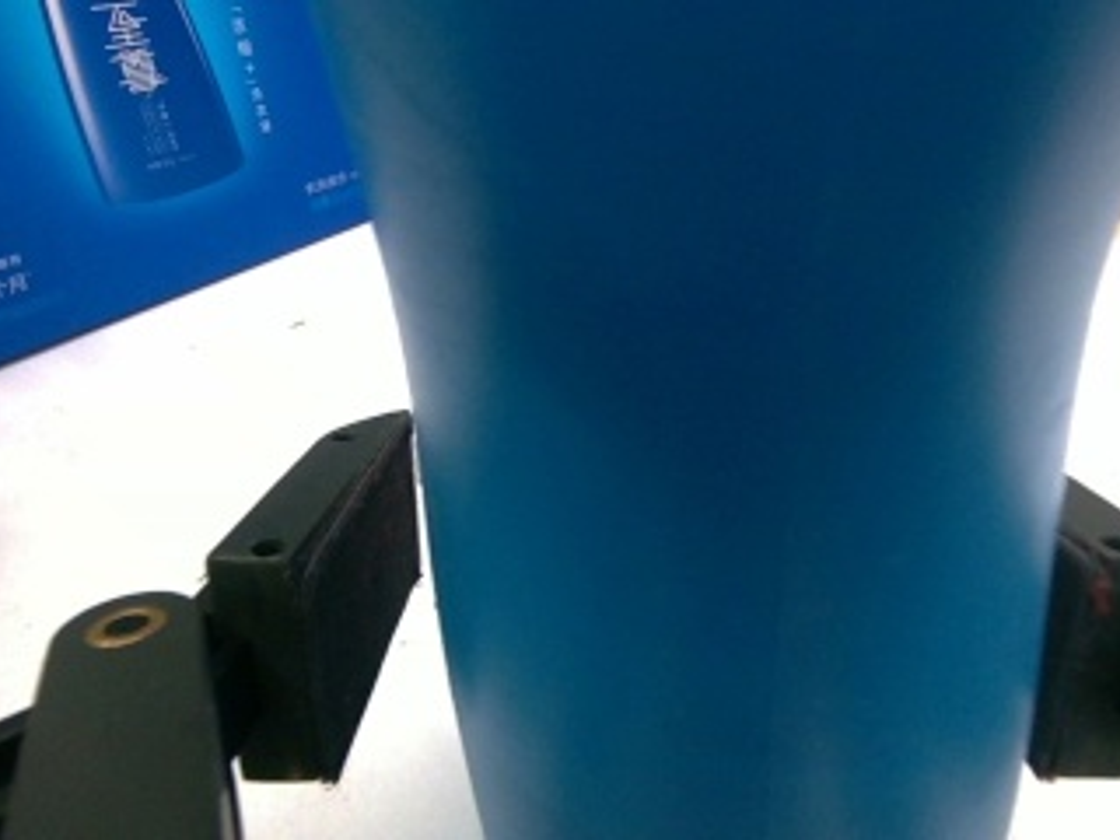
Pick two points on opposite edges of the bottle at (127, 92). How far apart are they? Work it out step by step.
Physical size ≈ 5.9 cm
Opposite edges: (74, 110), (207, 66)
Size in the image = √((207 − 74)² + (110 − 66)²) = 140 px
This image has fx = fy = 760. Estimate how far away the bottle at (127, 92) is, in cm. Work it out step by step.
Depth = focal length × physical size ÷ size in the image = 760 × 5.9 ÷ 140 = 32.0 cm
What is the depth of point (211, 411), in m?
0.269
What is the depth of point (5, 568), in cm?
20.8
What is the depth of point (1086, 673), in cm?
6.9
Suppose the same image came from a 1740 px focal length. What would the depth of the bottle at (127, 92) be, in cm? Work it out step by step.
Depth = focal length × physical size ÷ size in the image = 1740 × 5.9 ÷ 140 = 73.3 cm
